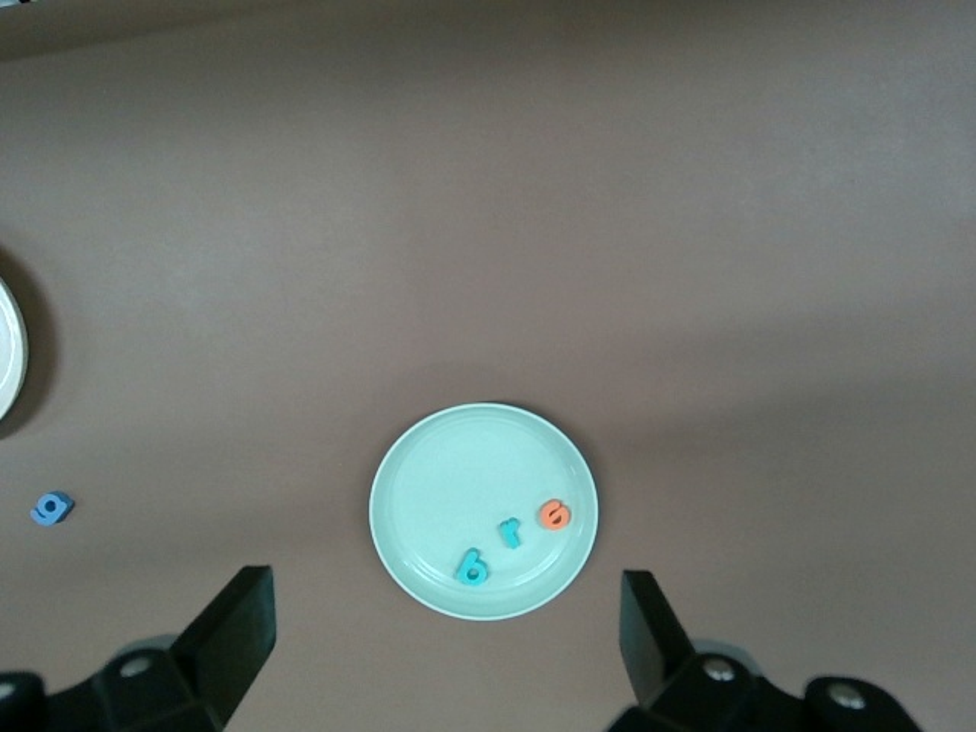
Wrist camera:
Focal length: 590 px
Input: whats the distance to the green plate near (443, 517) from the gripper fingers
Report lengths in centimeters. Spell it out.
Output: Thirty-eight centimetres.
